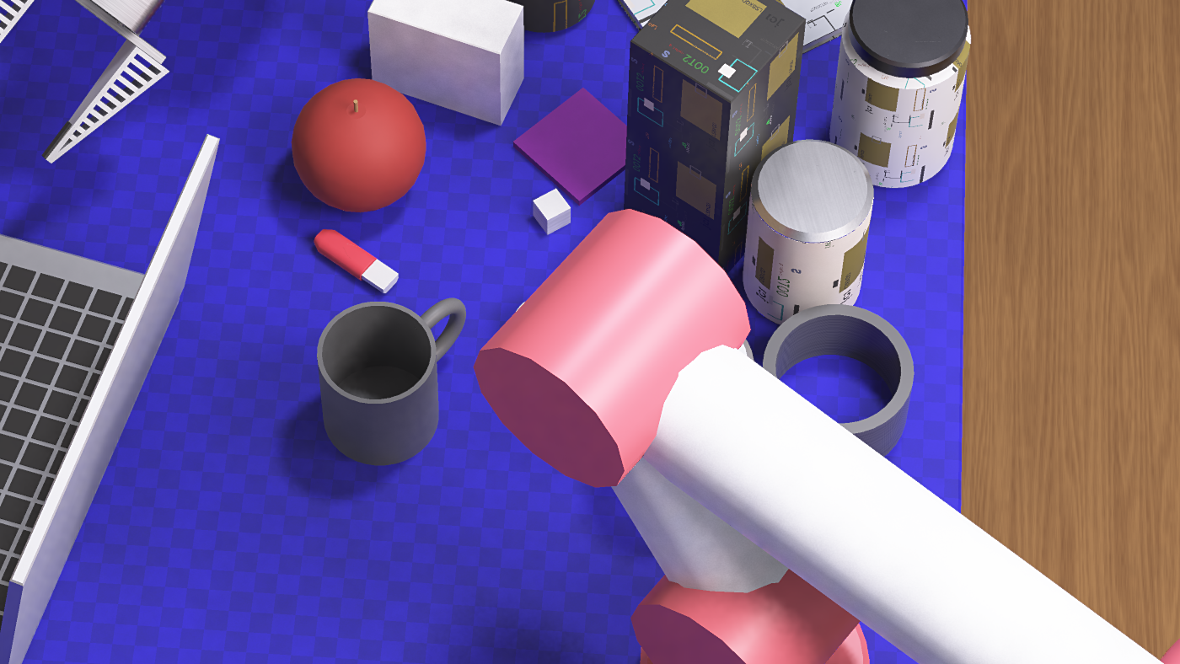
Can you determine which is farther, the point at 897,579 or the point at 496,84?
the point at 496,84

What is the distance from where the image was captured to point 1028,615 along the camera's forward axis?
6.434 feet

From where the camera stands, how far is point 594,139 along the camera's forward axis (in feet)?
7.753

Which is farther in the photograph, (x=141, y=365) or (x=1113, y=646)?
(x=141, y=365)

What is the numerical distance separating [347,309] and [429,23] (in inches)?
8.34

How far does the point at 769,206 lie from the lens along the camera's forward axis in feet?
7.267

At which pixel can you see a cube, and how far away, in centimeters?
[551, 211], 232.1 centimeters

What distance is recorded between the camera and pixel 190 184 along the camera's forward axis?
83.42 inches

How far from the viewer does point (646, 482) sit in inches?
77.88

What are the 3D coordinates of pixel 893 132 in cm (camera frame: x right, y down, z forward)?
(18.9, -12.4, 229.4)

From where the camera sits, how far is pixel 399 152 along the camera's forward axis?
2287 mm

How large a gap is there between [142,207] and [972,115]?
1.031 metres

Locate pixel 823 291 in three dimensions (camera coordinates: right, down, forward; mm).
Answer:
(143, -24, 2258)

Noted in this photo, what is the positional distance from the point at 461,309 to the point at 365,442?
0.329 ft

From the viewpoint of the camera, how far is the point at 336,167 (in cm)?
228.2

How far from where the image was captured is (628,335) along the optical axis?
75.68 inches

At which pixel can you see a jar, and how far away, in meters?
(900,86), 2.252 meters

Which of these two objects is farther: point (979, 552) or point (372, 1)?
point (372, 1)

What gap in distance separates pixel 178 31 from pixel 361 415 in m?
0.352
